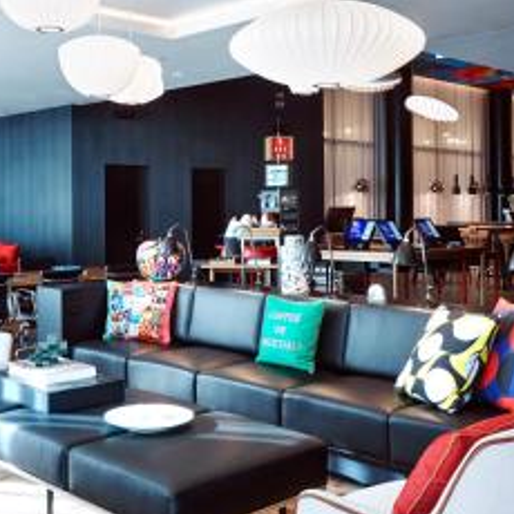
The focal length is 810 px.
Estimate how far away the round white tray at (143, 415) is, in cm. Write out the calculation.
Edges: (103, 418), (194, 418)
True span ≈ 40.8 cm
Apparent span = 194 − 103 = 91 px
Depth = focal length × true span ÷ apparent span = 810 × 40.8 ÷ 91 = 363.2 cm
